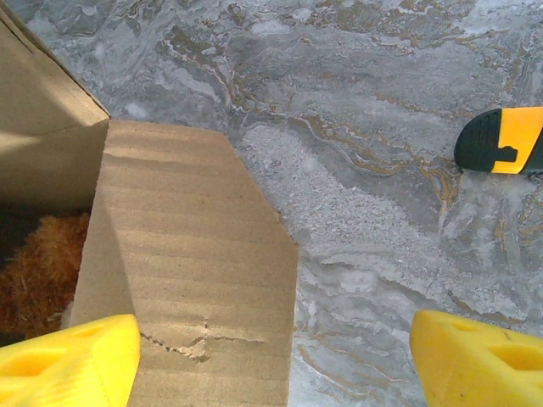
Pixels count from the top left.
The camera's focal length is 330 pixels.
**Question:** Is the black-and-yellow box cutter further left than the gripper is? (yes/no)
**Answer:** No

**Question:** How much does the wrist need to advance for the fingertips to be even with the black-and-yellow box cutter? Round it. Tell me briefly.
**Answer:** Estimated 12 cm.

